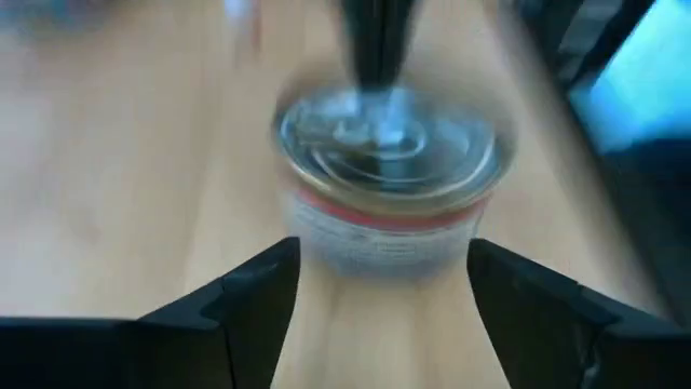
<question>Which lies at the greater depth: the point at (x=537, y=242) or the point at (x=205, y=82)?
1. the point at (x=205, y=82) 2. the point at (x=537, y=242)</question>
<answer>1</answer>
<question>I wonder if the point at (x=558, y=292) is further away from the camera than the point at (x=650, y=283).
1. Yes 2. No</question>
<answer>2</answer>
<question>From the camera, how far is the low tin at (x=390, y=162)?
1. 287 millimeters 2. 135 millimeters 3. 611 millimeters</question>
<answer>2</answer>
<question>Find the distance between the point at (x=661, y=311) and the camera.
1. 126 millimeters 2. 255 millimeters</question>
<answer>1</answer>
